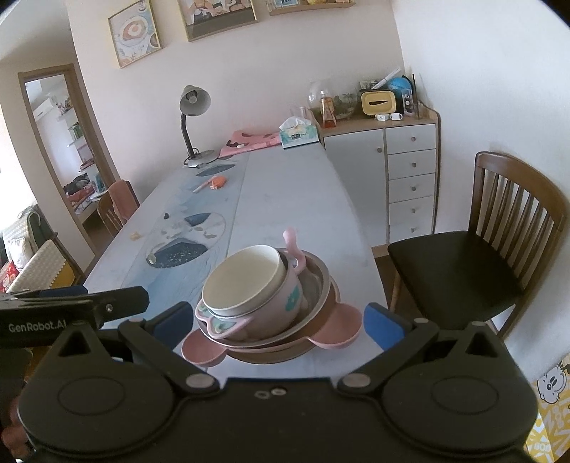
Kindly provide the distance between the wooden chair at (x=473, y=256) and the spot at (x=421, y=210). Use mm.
Around 608 mm, point to point.
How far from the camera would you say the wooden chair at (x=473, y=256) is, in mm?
767 mm from the camera.
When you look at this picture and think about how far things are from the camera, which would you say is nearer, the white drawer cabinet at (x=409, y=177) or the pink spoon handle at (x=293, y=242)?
The pink spoon handle sits closer.
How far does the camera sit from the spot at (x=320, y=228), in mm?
579 mm, roughly.
